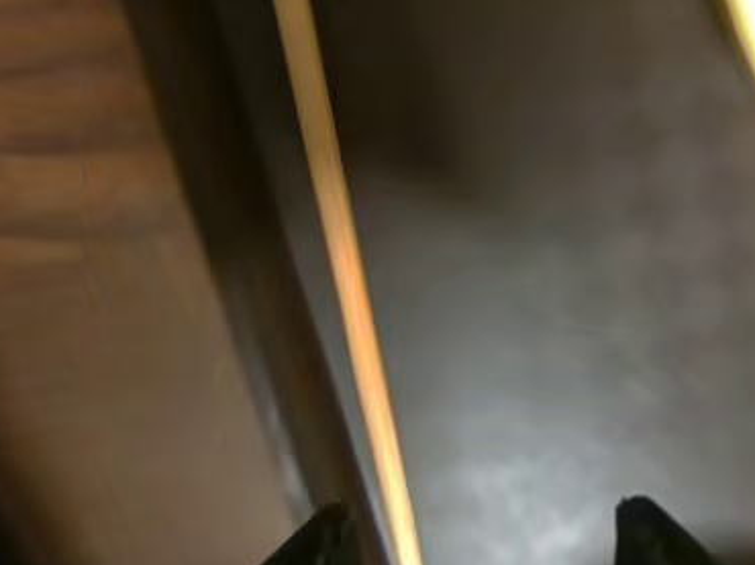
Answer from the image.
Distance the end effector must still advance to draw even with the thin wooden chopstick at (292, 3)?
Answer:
3.0 in
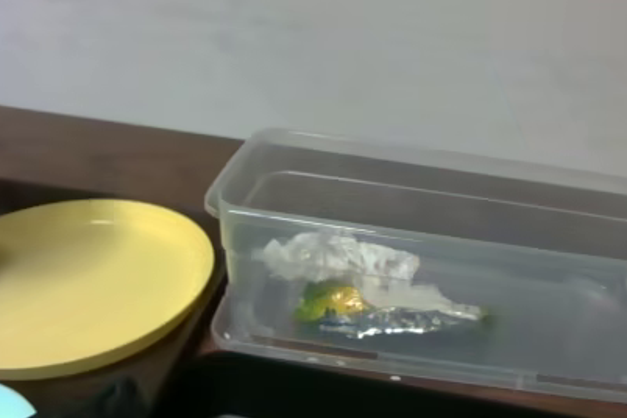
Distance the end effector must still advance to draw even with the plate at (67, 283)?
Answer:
9.1 in
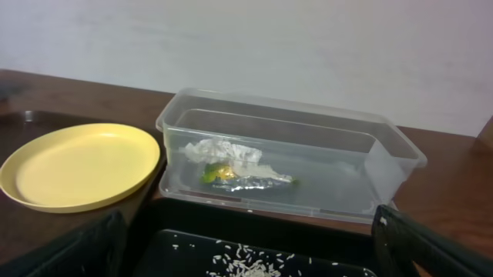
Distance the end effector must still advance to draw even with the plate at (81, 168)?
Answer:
8.7 in
